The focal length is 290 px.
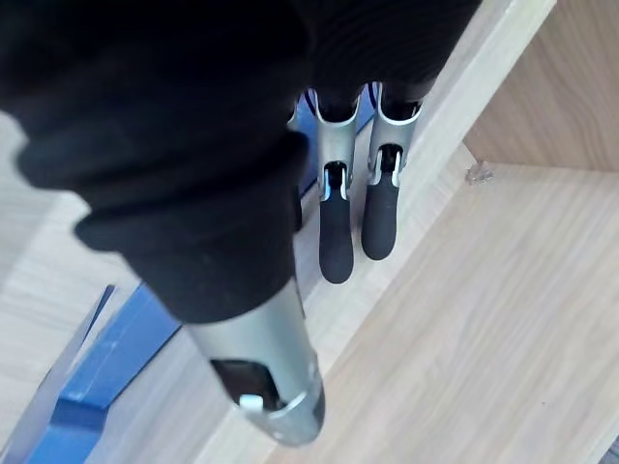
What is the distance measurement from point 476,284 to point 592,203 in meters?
0.179

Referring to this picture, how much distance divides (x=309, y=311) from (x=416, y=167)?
85mm

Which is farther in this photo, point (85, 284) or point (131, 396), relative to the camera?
point (85, 284)

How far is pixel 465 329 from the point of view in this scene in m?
0.433

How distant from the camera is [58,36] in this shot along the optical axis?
3.5cm

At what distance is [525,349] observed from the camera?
0.369 metres

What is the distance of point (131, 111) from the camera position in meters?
0.039

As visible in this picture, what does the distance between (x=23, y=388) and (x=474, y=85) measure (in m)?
0.620

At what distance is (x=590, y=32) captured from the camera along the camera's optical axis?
0.234 meters

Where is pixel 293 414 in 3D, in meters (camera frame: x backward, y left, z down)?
(-0.075, 0.002, 0.044)

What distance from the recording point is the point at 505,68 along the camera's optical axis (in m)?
0.141

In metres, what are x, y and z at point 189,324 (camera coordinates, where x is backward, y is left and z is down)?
(-0.061, 0.023, 0.017)

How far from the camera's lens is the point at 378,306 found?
55.8cm

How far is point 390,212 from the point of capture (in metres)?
0.124

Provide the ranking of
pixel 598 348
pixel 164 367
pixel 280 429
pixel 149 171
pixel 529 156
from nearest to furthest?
pixel 149 171 → pixel 280 429 → pixel 164 367 → pixel 598 348 → pixel 529 156

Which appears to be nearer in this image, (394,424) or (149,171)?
(149,171)

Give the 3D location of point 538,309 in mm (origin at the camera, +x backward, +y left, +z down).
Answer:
(-380, -309, 87)

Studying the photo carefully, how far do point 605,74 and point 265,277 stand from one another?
0.381m

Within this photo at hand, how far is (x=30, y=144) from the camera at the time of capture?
4.3 cm

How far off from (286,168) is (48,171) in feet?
0.120

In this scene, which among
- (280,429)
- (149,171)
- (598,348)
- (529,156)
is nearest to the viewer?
(149,171)

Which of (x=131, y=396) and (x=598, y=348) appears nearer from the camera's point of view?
(x=131, y=396)
